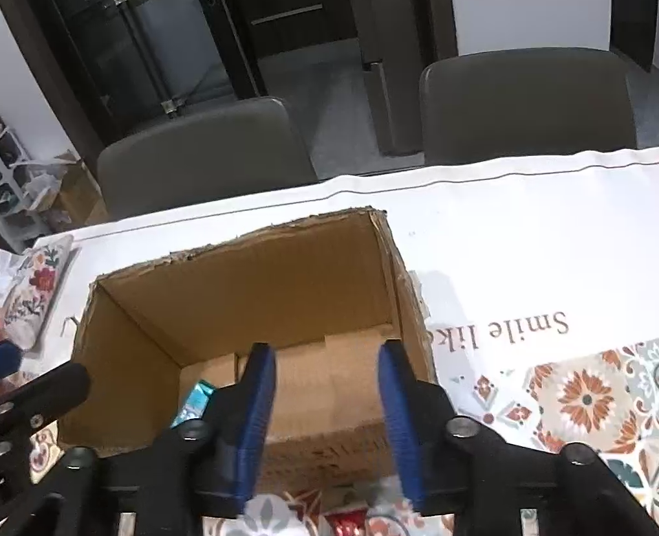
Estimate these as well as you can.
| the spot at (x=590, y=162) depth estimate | 45.2 cm |
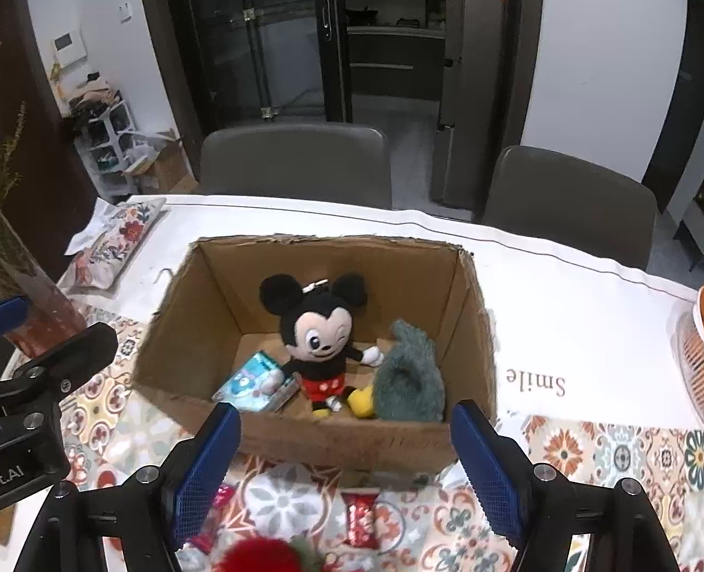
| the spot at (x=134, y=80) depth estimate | 119.2 cm |
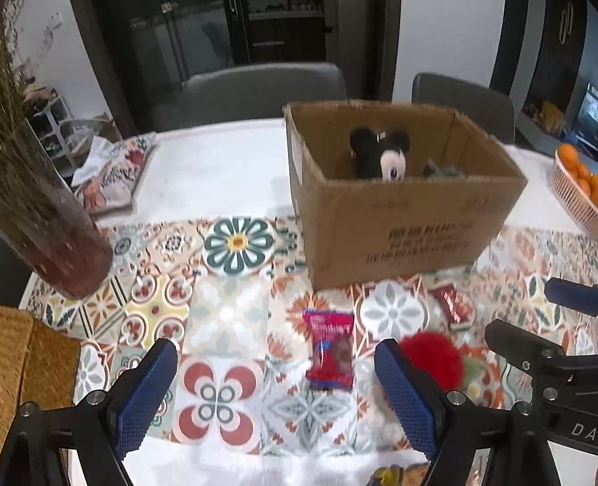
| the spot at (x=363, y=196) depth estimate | 19.4 cm |
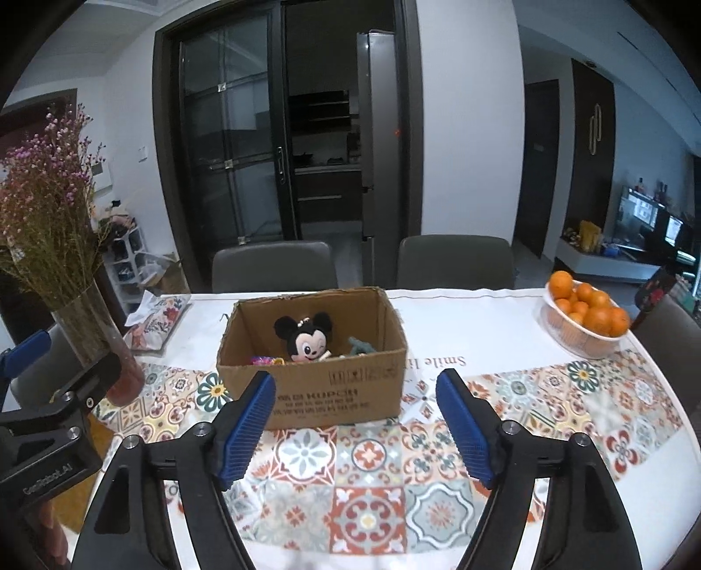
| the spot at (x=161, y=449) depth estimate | 6.3 cm |
